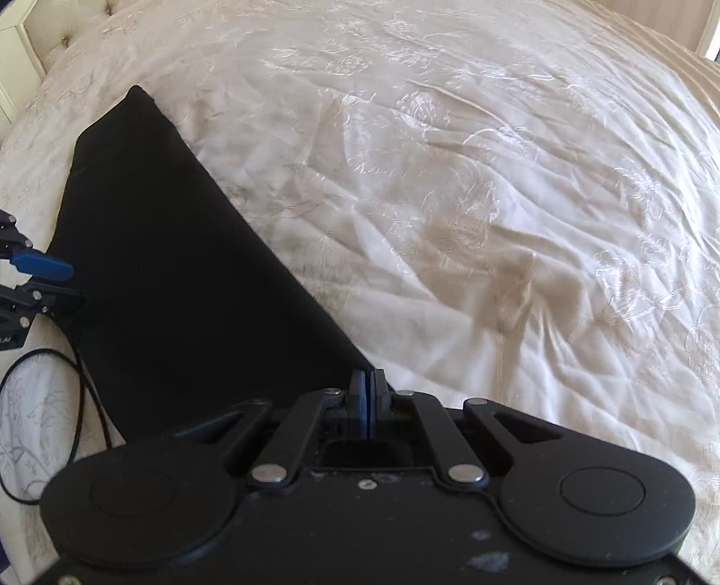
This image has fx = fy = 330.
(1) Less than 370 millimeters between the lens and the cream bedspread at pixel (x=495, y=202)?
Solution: yes
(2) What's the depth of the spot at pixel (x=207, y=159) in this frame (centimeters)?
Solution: The spot at pixel (x=207, y=159) sits about 26.2 centimeters away.
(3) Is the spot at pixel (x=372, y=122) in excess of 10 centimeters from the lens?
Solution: yes
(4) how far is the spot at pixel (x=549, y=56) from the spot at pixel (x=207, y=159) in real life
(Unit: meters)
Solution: Approximately 0.491 meters.
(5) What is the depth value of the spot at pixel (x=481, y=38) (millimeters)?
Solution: That's 370 millimeters.
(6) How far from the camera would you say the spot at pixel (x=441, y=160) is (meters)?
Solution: Around 0.243 meters.
